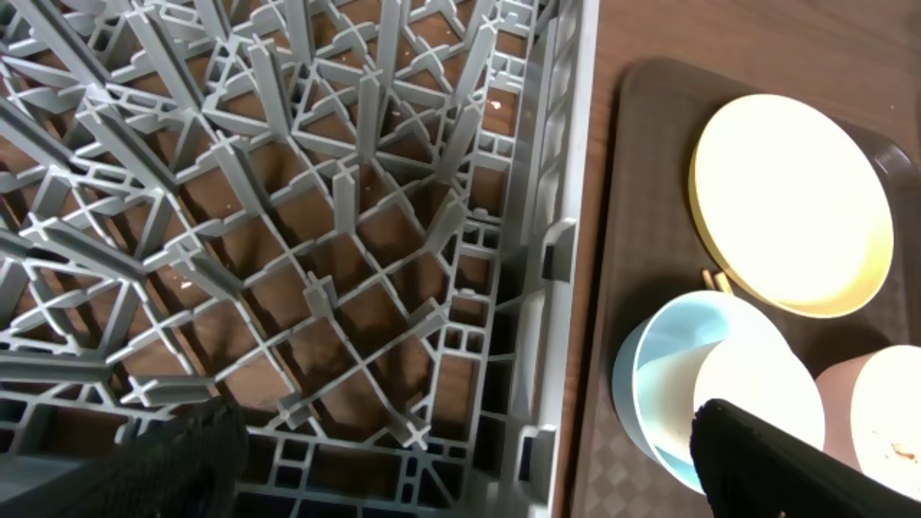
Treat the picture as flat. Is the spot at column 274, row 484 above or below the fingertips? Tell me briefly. The spot at column 274, row 484 appears below the fingertips in the picture.
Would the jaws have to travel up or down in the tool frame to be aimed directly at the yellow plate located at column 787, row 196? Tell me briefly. It's down.
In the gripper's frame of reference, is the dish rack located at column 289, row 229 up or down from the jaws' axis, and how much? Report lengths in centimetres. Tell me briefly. The gripper should go 4 cm down.
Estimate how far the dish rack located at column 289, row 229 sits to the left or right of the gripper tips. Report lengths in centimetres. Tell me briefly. Best guess: 11 cm left.
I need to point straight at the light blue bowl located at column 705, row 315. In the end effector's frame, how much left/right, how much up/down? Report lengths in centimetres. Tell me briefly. It's 16 cm right and 9 cm down.
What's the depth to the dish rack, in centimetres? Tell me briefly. Around 29 cm.
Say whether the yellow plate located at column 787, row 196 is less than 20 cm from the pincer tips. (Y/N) N.
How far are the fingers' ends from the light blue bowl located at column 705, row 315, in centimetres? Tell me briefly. About 26 cm straight-line.
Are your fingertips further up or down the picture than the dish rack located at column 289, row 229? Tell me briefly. The fingertips are further down in the picture.
